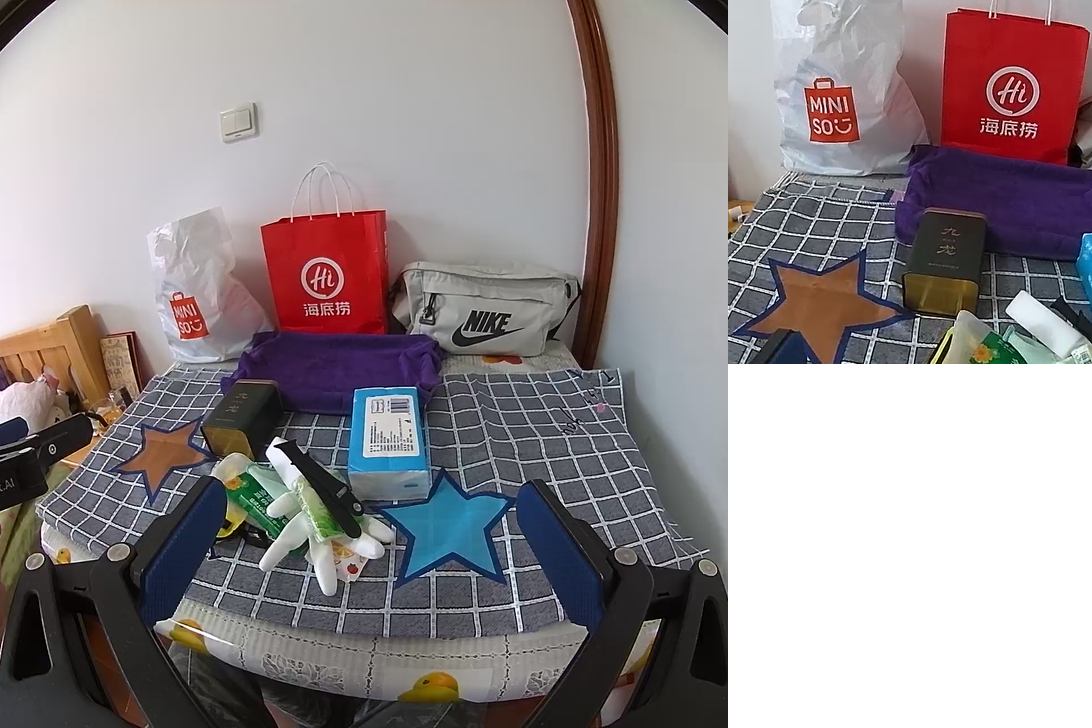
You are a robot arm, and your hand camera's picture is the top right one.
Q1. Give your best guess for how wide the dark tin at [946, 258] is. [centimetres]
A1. about 8.0 cm

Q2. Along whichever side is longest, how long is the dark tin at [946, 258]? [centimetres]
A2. about 12.7 cm

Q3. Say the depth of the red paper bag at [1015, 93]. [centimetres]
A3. about 59.9 cm

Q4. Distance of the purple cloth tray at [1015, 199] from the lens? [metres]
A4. about 0.618 m

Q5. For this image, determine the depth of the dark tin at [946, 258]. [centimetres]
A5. about 40.2 cm

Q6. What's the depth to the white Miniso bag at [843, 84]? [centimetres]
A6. about 50.5 cm

